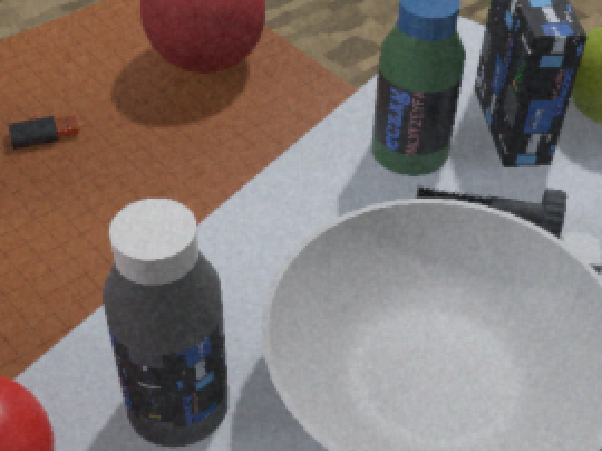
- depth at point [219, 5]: 517 mm.
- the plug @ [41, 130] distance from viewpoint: 513 mm.
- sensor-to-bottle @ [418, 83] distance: 459 mm.
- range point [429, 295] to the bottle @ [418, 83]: 107 mm.
